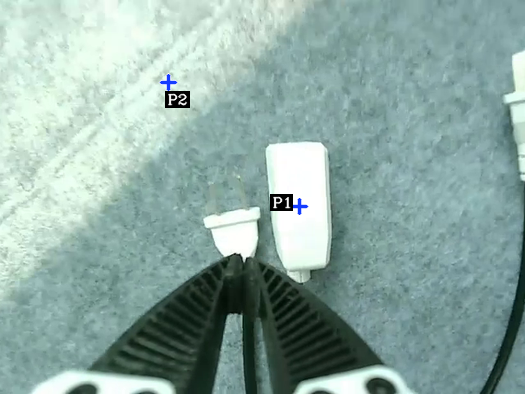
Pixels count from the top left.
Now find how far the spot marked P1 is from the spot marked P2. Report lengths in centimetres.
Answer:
roughly 7.9 centimetres
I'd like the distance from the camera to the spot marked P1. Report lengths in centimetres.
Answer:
roughly 15.4 centimetres
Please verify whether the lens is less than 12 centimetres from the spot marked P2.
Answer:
nope
